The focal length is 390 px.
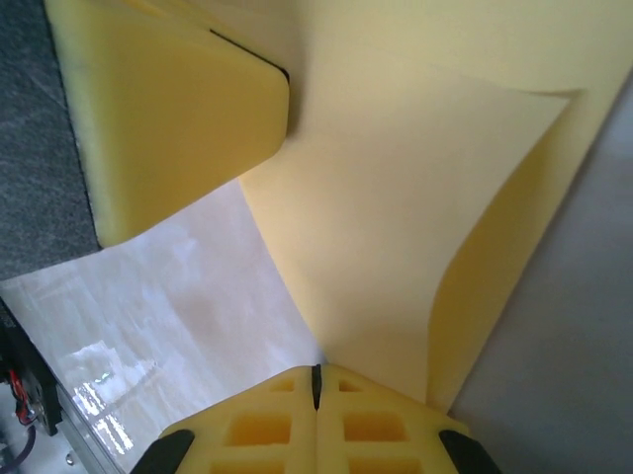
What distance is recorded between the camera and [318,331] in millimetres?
91

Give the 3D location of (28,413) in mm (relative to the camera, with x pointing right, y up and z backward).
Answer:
(-263, -157, -352)

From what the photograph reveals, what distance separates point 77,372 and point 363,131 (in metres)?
0.26

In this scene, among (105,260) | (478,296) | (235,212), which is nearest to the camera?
(478,296)

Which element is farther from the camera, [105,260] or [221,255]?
[105,260]

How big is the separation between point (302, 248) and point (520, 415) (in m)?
0.05

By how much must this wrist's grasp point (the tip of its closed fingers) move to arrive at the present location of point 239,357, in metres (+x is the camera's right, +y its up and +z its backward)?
(-0.024, 0.000, -0.023)

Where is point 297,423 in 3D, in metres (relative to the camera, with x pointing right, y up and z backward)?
(-0.003, -0.031, -0.066)

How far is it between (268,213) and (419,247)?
38 millimetres

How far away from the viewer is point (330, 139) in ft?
0.24

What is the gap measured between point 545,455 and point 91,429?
29.4 centimetres

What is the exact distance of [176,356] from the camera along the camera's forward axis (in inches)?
5.72

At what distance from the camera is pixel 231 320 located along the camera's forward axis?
114mm

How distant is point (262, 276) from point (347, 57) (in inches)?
2.17

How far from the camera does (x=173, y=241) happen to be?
12.4cm

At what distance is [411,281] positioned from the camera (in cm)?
7.1

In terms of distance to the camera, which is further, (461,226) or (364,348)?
(364,348)

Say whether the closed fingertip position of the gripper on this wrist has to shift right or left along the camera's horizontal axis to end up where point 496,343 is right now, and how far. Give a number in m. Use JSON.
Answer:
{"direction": "right", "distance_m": 0.029}

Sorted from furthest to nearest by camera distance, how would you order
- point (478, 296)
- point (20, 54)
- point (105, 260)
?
1. point (105, 260)
2. point (478, 296)
3. point (20, 54)

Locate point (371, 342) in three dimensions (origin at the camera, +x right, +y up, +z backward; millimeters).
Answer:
(11, -21, -81)

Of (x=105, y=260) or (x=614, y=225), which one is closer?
(x=614, y=225)

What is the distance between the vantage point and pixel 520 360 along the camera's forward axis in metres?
0.06

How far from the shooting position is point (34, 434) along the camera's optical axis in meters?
0.35

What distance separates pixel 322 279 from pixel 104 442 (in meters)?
0.25

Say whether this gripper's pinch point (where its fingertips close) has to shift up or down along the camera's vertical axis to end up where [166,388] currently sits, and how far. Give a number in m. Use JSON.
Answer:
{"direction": "down", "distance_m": 0.026}

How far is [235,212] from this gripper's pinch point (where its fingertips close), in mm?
48

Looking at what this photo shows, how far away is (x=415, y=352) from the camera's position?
75 millimetres
